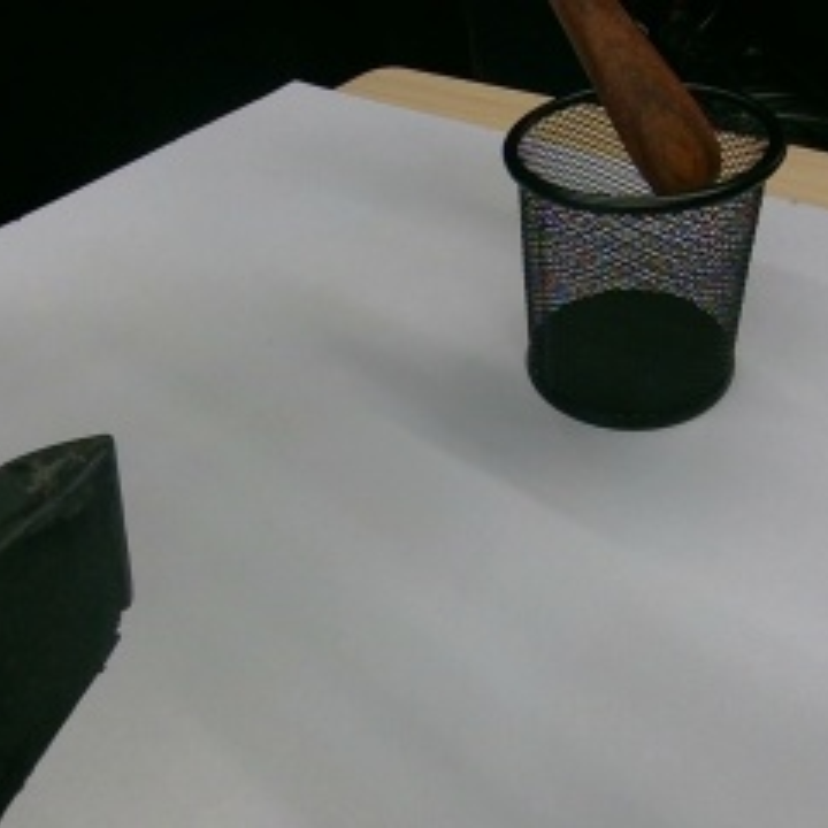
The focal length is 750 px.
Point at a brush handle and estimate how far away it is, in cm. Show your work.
Location: (664, 129)
Edge pixels: (606, 105), (670, 71)
Size in pixels = √((670 − 606)² + (105 − 71)²) = 72 px
Actual size ≈ 2.1 cm
Distance = focal length × actual size ÷ size in pixels = 750 × 2.1 ÷ 72 = 21.9 cm
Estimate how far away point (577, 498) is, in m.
0.266
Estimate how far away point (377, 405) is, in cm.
31.5
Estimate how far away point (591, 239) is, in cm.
23.3
